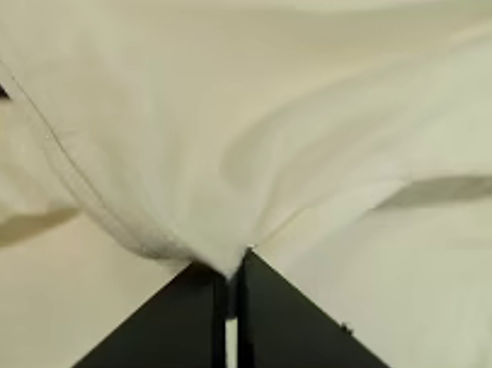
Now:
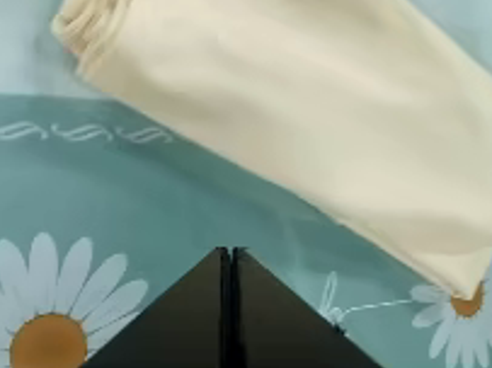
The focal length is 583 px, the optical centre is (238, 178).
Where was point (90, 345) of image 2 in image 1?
out of view
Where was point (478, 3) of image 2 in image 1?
out of view
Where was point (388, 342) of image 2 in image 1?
out of view
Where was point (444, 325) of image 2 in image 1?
out of view
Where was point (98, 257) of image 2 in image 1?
out of view
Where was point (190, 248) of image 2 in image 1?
out of view
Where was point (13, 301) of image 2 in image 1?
out of view
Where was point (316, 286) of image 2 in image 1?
out of view
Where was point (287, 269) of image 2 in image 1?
out of view
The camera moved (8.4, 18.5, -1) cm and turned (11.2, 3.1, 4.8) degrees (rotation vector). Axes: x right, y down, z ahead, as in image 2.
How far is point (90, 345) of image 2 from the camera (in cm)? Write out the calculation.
Same point in image 1: out of view, so can't triangulate
Depth by eye ~ 29.5 cm
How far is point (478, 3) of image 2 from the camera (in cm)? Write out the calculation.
Same point in image 1: out of view, so can't triangulate
Depth by eye ~ 45.5 cm
